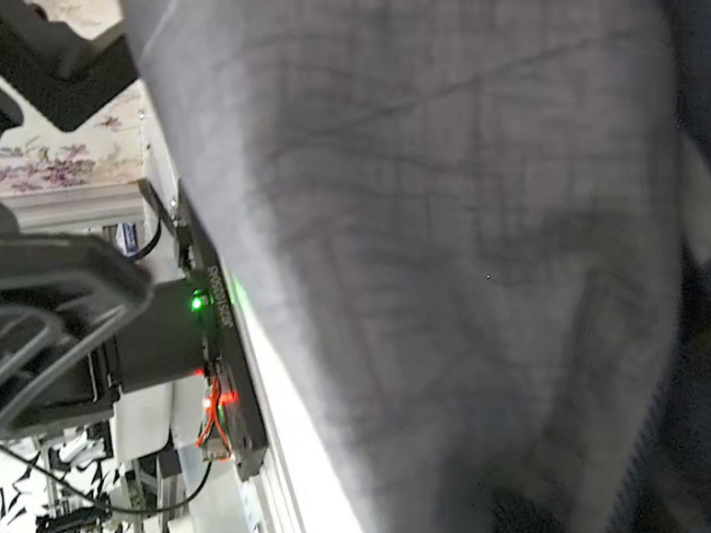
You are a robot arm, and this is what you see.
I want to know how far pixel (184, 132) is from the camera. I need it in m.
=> around 0.079 m
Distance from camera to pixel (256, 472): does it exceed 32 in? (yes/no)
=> no
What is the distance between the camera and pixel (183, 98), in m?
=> around 0.077 m
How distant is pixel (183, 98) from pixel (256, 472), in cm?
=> around 36.3 cm
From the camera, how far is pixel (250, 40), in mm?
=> around 70 mm
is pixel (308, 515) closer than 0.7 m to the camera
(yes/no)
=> yes
